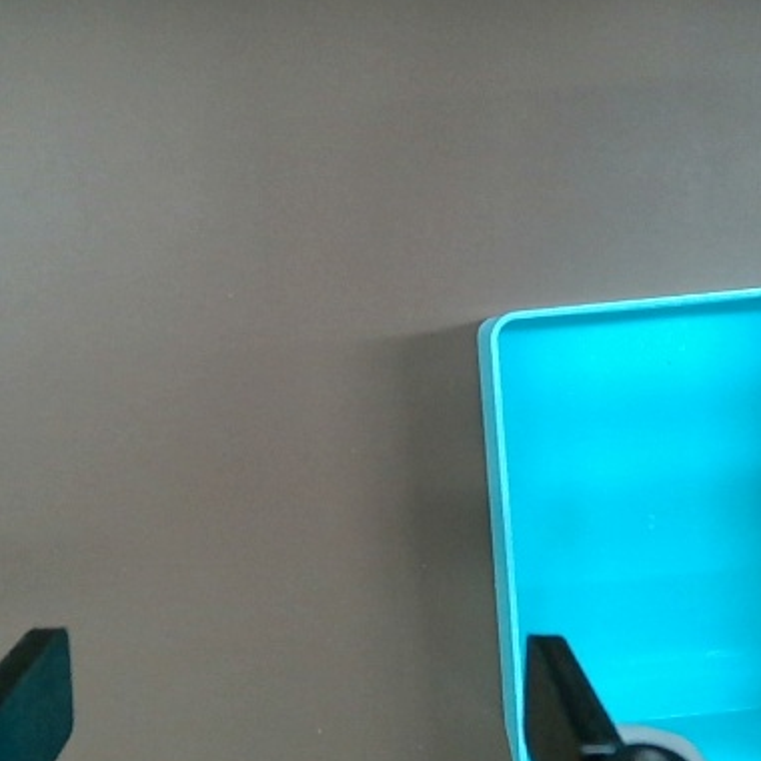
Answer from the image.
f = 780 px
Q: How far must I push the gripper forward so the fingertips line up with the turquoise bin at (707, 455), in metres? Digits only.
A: 0.366
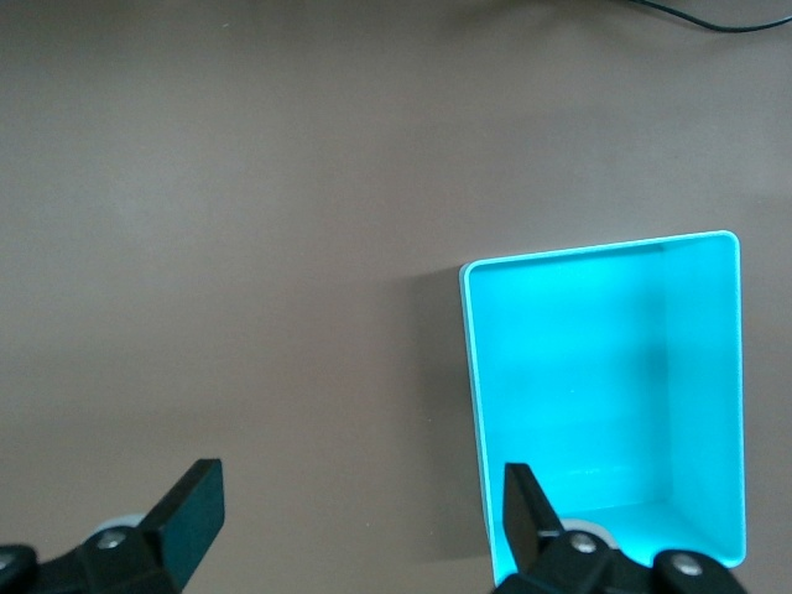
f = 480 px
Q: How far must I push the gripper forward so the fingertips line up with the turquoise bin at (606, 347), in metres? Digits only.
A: 0.357
